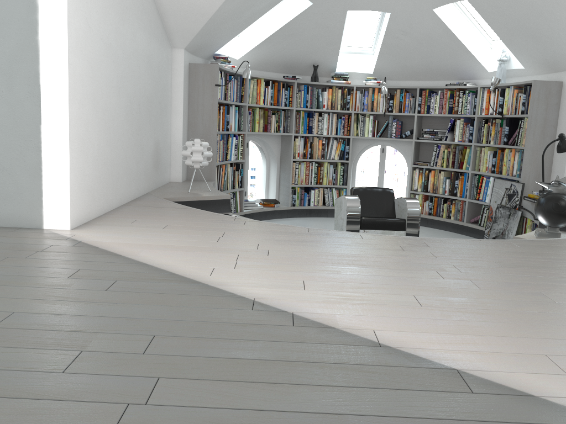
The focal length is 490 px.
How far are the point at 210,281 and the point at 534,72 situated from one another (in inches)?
220

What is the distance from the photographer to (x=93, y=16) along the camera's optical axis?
126 inches

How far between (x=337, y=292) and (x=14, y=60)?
2296 mm

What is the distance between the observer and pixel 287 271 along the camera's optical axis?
2.37m

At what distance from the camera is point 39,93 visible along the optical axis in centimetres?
288

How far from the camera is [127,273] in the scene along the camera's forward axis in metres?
2.22

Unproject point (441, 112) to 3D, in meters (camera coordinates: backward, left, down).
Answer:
(-7.04, -2.27, -1.21)

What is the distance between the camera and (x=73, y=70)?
9.63ft

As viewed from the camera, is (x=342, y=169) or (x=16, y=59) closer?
(x=16, y=59)

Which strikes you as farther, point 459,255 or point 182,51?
point 182,51

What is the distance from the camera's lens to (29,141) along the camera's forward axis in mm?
2926

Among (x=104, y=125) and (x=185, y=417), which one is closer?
(x=185, y=417)

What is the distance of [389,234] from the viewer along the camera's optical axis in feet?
17.5

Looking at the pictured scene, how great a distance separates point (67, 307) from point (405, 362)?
1207 millimetres

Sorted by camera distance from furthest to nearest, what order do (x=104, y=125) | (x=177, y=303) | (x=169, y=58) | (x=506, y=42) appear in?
(x=506, y=42) → (x=169, y=58) → (x=104, y=125) → (x=177, y=303)

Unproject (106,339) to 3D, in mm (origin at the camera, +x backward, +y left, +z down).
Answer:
(-1552, 559, 452)

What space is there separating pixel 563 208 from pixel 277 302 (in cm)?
327

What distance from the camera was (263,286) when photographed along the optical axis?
2139 millimetres

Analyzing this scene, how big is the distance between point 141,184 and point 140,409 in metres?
3.47

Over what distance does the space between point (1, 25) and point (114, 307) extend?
1996 mm

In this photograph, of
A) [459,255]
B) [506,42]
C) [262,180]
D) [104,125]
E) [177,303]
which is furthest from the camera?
[262,180]

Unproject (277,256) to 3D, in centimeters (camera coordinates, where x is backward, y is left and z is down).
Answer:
(-263, 3, 32)

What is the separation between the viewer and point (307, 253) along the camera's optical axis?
272 centimetres
